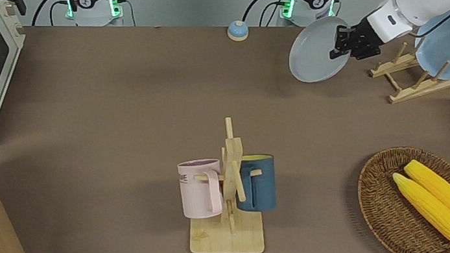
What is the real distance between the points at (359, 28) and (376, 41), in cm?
4.7
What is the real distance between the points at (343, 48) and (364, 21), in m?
0.090
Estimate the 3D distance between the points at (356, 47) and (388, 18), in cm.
15.8
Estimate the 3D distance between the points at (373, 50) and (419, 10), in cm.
18.6
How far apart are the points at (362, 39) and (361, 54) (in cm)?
5.9
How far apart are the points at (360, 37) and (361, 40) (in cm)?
0.9
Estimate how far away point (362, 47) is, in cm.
92.5
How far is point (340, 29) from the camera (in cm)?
91.0
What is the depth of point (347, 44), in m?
0.942
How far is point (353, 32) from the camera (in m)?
0.897
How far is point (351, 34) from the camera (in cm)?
90.2
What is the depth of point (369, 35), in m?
0.868
